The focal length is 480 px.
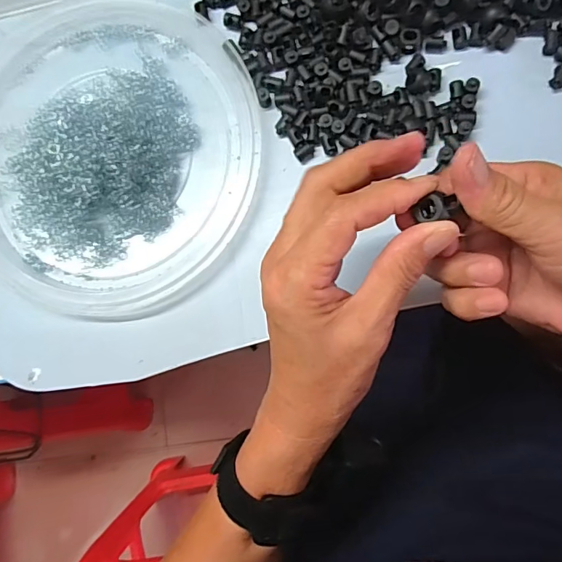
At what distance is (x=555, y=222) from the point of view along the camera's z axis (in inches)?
7.80

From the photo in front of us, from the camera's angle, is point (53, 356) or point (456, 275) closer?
point (456, 275)

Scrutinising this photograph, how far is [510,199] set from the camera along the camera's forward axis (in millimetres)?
200

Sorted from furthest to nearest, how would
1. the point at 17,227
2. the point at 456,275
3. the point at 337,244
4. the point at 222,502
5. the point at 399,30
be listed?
the point at 17,227, the point at 399,30, the point at 222,502, the point at 456,275, the point at 337,244

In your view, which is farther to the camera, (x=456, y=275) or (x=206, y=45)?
(x=206, y=45)

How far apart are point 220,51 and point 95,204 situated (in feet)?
0.479

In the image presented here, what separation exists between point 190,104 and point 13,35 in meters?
0.163

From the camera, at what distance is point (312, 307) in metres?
0.211

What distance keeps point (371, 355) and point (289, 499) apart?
0.327ft

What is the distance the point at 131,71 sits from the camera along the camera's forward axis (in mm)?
368

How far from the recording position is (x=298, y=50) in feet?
1.150

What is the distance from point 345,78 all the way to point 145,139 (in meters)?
0.148

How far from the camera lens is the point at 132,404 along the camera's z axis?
1.035m

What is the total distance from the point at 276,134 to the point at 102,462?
3.423ft

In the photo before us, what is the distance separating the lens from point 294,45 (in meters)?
0.351

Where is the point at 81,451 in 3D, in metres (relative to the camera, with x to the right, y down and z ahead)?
(-0.464, 0.396, 1.118)

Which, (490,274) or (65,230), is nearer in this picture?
(490,274)

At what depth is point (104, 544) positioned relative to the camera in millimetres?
742

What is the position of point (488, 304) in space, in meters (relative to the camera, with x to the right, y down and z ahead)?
(0.099, 0.011, 0.223)

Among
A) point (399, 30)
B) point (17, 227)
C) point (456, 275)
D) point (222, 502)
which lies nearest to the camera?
point (456, 275)

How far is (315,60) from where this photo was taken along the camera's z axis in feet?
1.134

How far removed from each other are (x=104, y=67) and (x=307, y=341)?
0.946 feet

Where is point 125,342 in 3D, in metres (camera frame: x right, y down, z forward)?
(-0.113, 0.045, 0.350)
